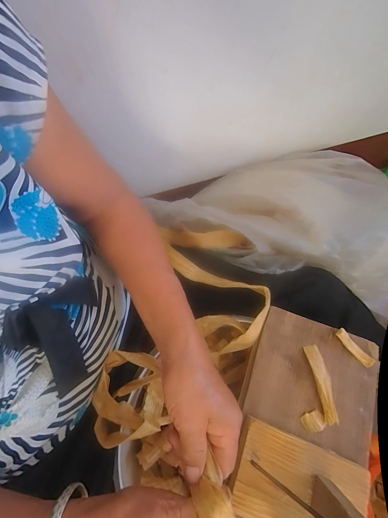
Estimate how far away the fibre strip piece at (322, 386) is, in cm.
31.1
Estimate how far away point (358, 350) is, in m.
0.32
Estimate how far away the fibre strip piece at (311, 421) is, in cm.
29.8
